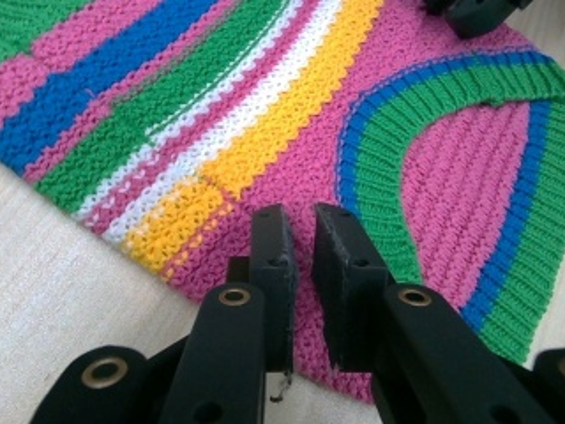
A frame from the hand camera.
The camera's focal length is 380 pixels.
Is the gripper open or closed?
The gripper is nearly closed, with only a narrow gap between its fingers.

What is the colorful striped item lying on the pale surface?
A knitted garment, likely a sweater

Is it more than 18 centimetres from the camera to the point at (30, 181)?
No.

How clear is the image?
The image is a little soft and low in resolution, but it is bright enough to see clearly.

closest to cam between the point at (558, 20) and the point at (262, 333)?
The point at (262, 333).

Is the point at (182, 131) set back farther from the camera than the point at (518, 110)?
No.

Distance of the striped knit sweater near (316, 113) from the lens (centimetres)? A rough figure will do. Don't use digits.
Twelve centimetres.

